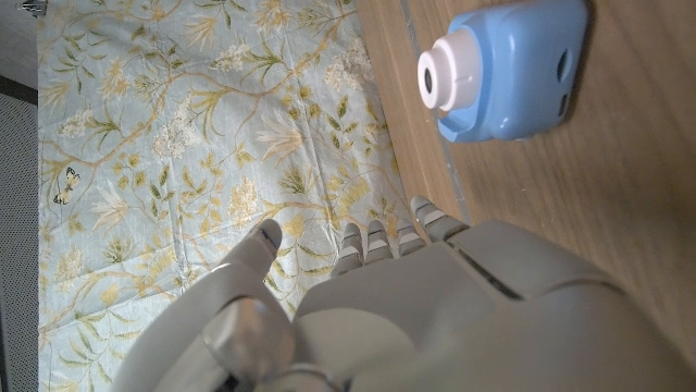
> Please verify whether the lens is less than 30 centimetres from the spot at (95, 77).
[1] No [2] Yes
1
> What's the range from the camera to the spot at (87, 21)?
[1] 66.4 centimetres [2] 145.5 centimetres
1
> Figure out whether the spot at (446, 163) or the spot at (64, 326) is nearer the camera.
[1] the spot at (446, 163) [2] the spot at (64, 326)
1
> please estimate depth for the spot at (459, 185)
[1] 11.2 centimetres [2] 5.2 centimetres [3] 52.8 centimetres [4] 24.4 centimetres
4
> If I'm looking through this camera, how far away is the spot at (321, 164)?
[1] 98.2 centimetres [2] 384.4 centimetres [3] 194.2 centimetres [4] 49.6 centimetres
4
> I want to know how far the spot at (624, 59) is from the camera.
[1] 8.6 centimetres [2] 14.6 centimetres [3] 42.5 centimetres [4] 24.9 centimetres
1
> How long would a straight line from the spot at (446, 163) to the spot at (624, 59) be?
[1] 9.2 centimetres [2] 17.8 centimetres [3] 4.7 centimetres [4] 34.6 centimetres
2
